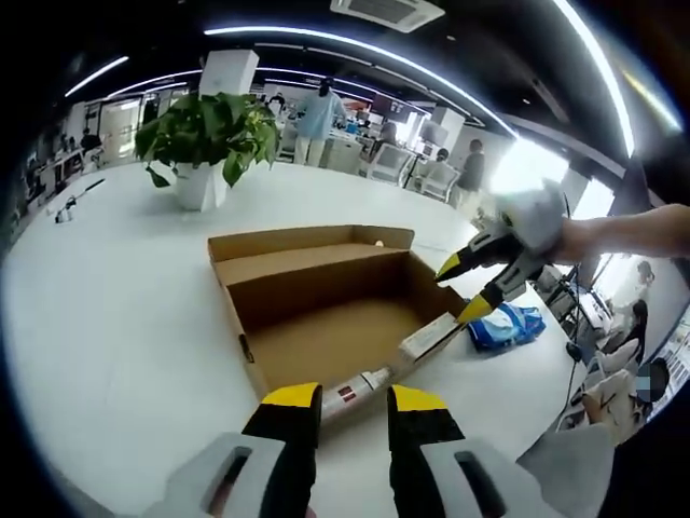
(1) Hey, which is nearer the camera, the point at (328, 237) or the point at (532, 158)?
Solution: The point at (328, 237).
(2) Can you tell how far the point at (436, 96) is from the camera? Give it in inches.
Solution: 147.1 inches.
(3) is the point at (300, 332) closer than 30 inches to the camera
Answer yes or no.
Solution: Yes.
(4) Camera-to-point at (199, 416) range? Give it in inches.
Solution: 6.5 inches.
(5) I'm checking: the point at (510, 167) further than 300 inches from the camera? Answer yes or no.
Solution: No.
